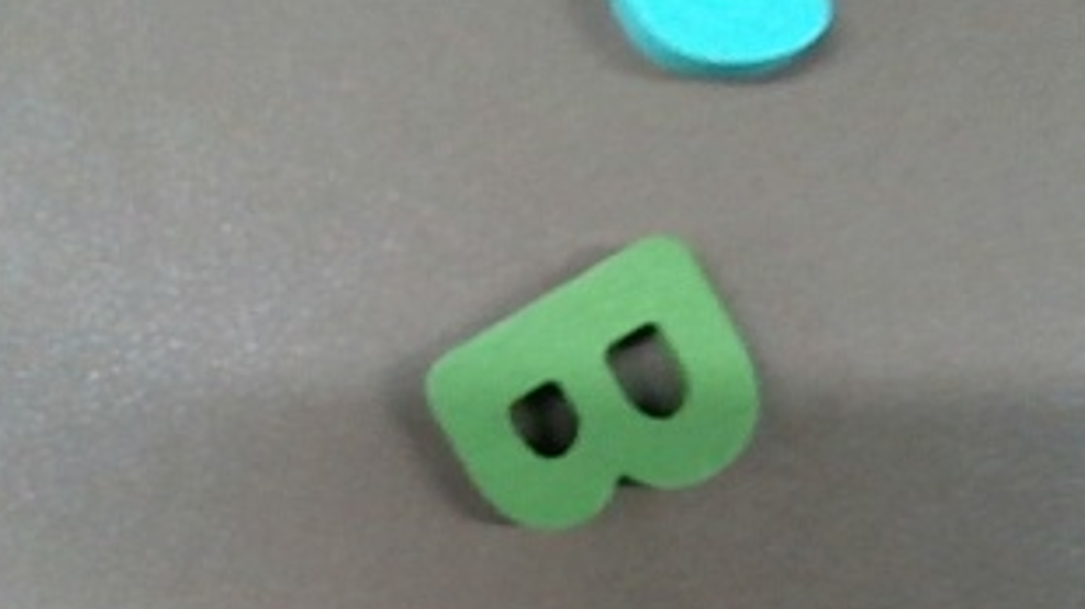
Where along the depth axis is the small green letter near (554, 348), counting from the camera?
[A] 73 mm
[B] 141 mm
B
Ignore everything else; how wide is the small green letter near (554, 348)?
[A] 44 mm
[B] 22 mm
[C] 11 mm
B
